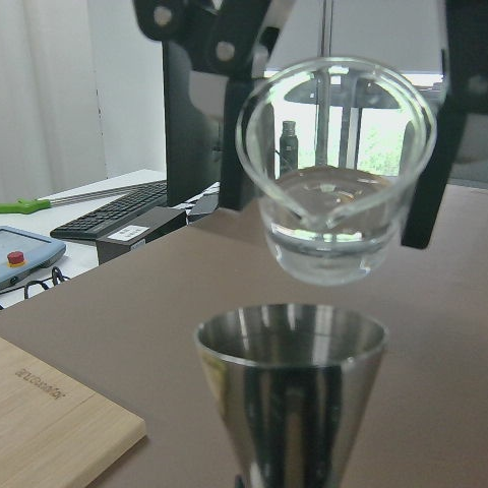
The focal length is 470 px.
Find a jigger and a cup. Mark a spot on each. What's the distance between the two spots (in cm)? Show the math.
Jigger: at (290, 368), depth ≈ 14.0 cm
Cup: at (360, 126), depth ≈ 12.5 cm
Gap in the image plane ≈ 7.0 cm
Depth gap = 14.0 - 12.5 = 1.5 cm
Total distance = sqrt(gap in the image plane^2 + depth gap^2) = sqrt(7.0^2 + 1.5^2) = 7.2 cm
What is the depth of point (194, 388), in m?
0.48
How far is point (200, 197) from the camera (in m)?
1.25
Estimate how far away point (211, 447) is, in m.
0.41
